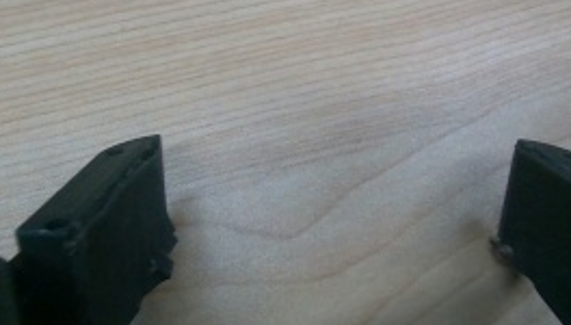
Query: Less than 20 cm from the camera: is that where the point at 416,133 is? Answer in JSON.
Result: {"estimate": true}
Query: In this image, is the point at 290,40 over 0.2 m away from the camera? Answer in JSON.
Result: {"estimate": false}
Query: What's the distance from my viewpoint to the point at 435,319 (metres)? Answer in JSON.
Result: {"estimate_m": 0.096}
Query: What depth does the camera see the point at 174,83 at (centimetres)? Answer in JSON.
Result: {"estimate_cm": 12.1}
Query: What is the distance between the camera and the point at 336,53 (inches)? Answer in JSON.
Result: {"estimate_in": 4.9}
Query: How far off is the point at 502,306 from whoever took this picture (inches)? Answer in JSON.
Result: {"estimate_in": 3.8}
